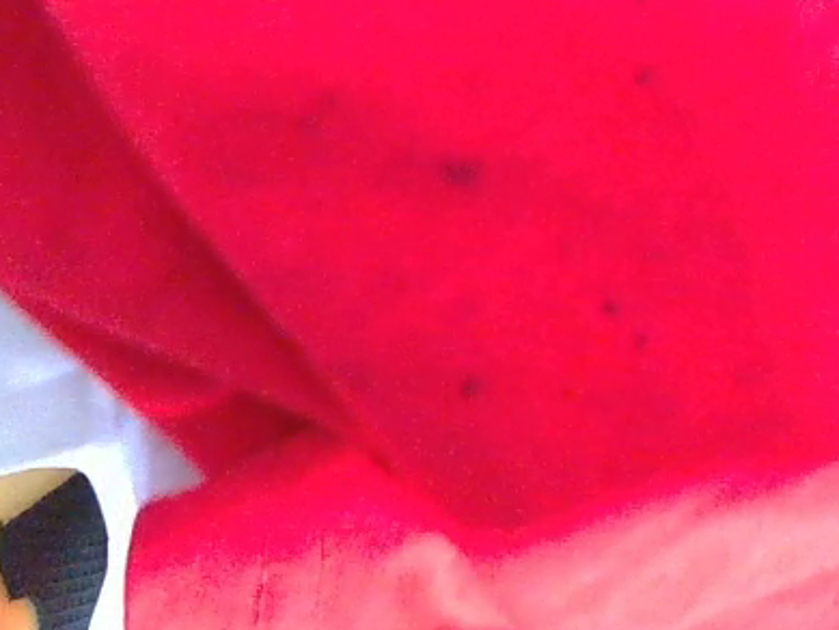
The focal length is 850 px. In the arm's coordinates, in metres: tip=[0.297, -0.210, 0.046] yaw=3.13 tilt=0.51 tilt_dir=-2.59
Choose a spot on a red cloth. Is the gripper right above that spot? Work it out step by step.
Red cloth: at (611, 137)
Going straight down, the gripper lands at: (445, 430)
Error right in the picture ≈ 0.025 m
Error up in the picture ≈ 0.039 m
Picture right, in the arm's axes = (cos(yaw), sin(yaw)) = (cos(3.13), sin(3.13)) = (-1.000, 0.012)
Picture up, in the arm's axes = (-sin(yaw), cos(yaw)) = (-0.012, -1.000)
Move = error right * picture right + error up * picture up = 0.025 * (-1.000, 0.012) + 0.039 * (-0.012, -1.000) = (-0.025, -0.039) m
Target = tip + move = (0.297, -0.210) + (-0.025, -0.039) = (0.272, -0.249) m
Distance to move = sqrt((-0.025)^2 + (-0.039)^2) = 0.046 m
Lined up (within 0.02 m)? 0.046 >= 0.02, so no
